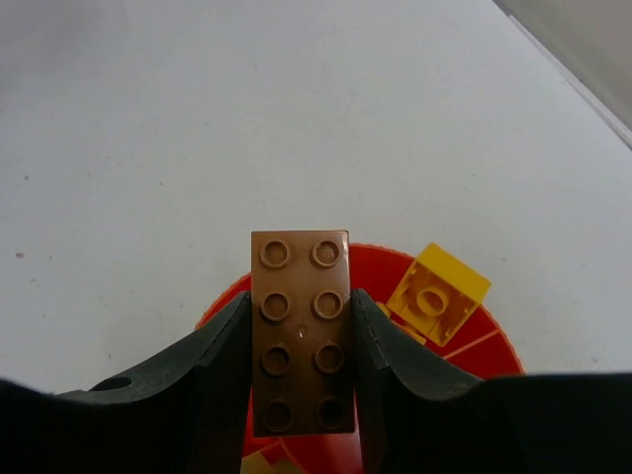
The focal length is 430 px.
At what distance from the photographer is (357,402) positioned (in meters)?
0.124

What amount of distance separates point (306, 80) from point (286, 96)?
0.091 feet

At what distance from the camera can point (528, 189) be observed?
0.343 m

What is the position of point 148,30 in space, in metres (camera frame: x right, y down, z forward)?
(-0.166, -0.206, 0.432)

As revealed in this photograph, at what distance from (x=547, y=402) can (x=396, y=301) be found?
0.166m

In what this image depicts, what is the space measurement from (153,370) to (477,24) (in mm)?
483

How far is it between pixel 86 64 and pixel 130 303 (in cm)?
25.1

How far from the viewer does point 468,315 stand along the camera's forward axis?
175 mm

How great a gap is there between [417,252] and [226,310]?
21.4 cm

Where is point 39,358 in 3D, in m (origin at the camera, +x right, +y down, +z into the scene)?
(-0.175, 0.077, 0.271)

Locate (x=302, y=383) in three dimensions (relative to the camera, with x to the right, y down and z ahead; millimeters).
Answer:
(-4, 46, 133)

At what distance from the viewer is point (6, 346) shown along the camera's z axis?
275 mm

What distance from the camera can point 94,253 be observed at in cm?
30.8

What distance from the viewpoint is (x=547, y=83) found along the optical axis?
1.331ft

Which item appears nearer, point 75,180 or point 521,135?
point 75,180

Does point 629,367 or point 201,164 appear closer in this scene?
point 629,367

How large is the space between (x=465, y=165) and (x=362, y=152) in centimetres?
8.5

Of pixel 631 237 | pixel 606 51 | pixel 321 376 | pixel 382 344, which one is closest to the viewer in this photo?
pixel 382 344

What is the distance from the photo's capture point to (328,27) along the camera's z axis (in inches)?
17.28

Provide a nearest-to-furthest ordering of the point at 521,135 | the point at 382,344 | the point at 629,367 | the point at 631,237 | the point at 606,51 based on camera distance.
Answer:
the point at 382,344
the point at 629,367
the point at 631,237
the point at 521,135
the point at 606,51

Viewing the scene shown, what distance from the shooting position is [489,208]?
0.334 metres

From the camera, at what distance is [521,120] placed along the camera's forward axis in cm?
38.1
